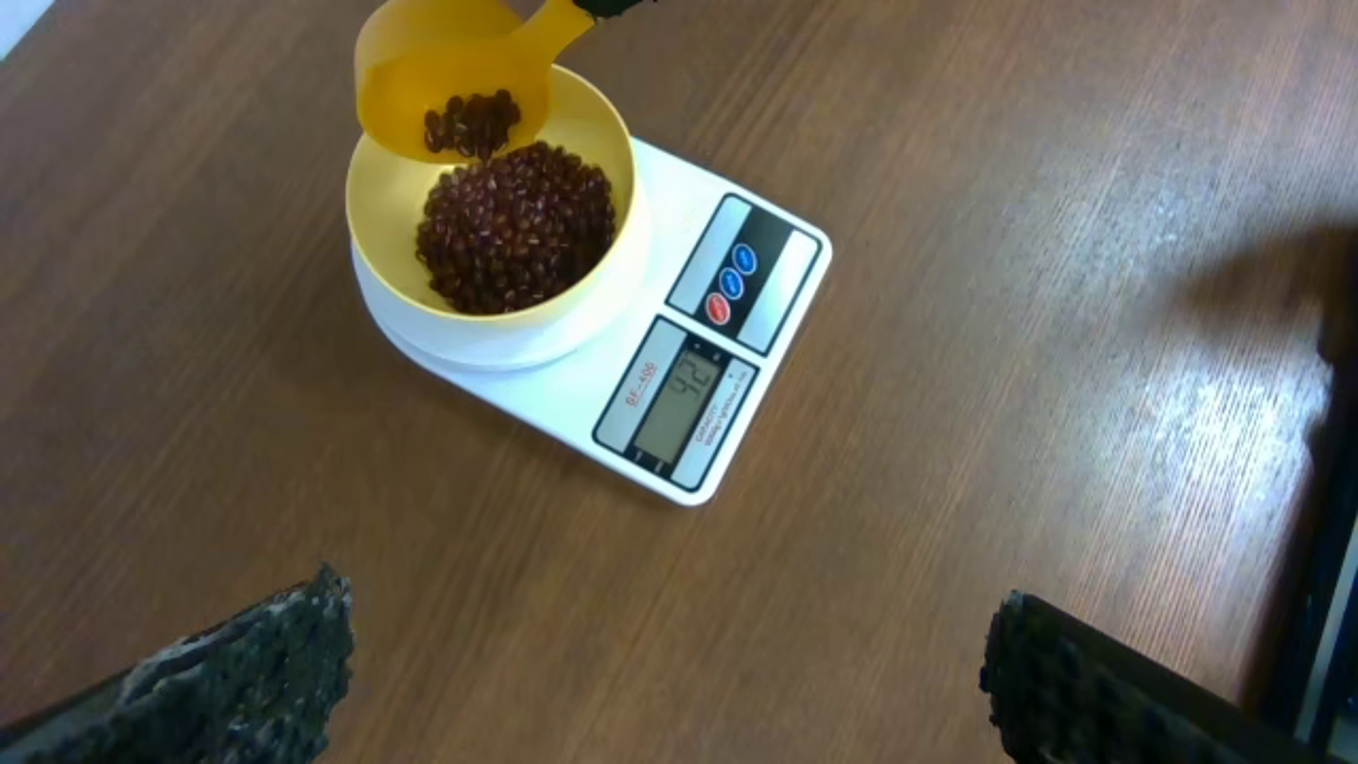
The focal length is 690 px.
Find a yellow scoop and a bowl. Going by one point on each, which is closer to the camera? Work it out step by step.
Yellow scoop: pixel (440, 49), depth ≈ 21.5 cm
Bowl: pixel (389, 183), depth ≈ 30.1 cm
Comparison: 21.5 < 30.1
Closer: yellow scoop
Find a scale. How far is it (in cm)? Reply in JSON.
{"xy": [648, 395], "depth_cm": 32.3}
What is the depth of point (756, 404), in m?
0.328
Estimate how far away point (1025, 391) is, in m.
0.341
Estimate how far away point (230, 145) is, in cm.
38.6
